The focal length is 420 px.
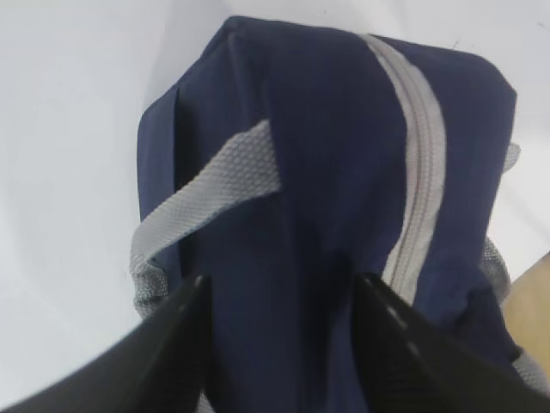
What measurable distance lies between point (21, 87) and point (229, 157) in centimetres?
25.1

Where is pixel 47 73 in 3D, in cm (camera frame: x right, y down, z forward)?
(-15.8, -8.3, 29.7)

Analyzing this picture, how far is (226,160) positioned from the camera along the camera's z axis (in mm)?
113

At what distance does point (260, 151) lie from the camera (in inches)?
4.45

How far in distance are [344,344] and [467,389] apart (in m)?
0.063

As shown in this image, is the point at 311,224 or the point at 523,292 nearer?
the point at 311,224

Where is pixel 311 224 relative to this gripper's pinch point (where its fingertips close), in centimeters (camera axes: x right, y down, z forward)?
(0.8, -2.3, -0.1)

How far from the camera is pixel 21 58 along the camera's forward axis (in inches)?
11.54

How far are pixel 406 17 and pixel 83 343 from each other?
35.7 centimetres

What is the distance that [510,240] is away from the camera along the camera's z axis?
37.6 centimetres

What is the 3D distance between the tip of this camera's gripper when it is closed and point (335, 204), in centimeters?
3.2

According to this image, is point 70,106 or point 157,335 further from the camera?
point 70,106

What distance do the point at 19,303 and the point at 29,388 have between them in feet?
0.197

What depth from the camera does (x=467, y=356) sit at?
0.253 feet

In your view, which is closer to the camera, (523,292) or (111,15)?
(111,15)

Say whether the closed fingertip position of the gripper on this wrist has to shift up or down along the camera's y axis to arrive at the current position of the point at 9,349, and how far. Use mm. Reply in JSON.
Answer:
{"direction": "down", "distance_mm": 76}

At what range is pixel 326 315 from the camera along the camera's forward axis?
0.124 metres

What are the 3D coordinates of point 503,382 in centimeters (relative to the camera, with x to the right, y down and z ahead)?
(3.7, 3.1, 6.9)

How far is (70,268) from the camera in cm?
30.1

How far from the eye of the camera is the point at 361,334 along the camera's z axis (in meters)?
0.108

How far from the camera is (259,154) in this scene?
0.113 meters

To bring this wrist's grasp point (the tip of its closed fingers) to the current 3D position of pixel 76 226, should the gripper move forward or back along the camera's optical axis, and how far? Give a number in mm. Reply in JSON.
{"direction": "forward", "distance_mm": 182}

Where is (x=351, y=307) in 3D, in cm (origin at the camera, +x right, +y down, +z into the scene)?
(2.1, 3.2, 11.7)

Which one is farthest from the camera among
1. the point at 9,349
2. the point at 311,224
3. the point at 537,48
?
the point at 537,48

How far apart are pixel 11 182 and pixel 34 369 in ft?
0.428

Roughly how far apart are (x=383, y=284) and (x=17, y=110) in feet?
0.944

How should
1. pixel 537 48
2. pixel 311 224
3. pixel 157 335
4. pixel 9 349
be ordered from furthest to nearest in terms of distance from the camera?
pixel 537 48
pixel 9 349
pixel 311 224
pixel 157 335
